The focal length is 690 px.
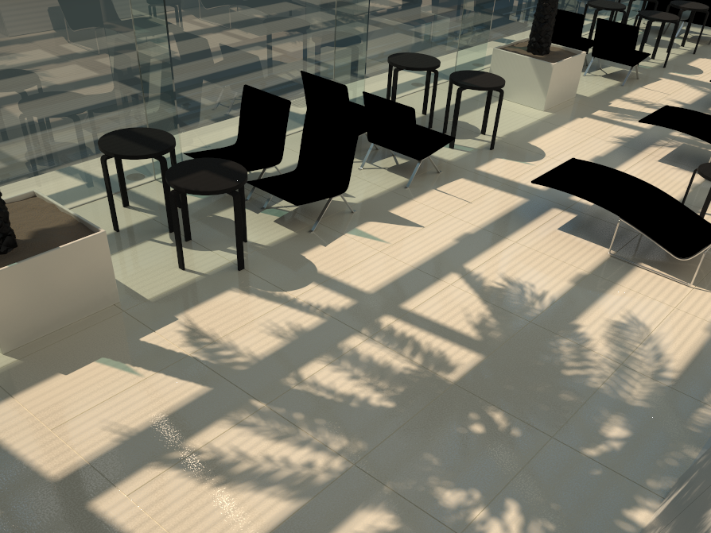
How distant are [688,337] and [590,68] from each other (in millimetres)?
7997

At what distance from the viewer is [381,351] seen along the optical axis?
5.36m

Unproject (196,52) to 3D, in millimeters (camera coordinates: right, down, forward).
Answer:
(-1640, -2160, 7667)

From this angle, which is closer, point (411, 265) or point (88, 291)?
point (88, 291)

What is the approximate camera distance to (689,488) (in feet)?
11.6

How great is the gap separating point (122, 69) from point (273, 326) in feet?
10.5

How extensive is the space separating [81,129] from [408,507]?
4940 millimetres

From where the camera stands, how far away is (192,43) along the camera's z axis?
299 inches

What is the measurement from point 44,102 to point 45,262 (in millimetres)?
2110

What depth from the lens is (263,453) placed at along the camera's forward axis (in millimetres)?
4354

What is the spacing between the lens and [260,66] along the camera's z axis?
840 cm

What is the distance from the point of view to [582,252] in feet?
22.7

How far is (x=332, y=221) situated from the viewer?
7.20m

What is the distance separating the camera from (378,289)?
613cm

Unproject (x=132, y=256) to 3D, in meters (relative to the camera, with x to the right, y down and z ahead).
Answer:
(-2.01, -0.08, 6.40)

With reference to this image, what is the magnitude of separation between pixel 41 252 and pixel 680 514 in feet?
14.8

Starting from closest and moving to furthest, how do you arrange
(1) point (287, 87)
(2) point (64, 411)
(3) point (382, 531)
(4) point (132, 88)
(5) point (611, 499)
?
(3) point (382, 531)
(5) point (611, 499)
(2) point (64, 411)
(4) point (132, 88)
(1) point (287, 87)

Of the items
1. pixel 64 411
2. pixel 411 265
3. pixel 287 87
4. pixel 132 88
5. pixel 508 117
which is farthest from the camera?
pixel 508 117

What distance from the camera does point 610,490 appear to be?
4.21m

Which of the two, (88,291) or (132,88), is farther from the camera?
(132,88)

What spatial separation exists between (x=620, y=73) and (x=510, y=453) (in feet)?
32.2

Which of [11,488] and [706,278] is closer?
[11,488]

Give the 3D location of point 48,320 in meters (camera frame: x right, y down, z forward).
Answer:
(-2.32, 0.41, 5.29)
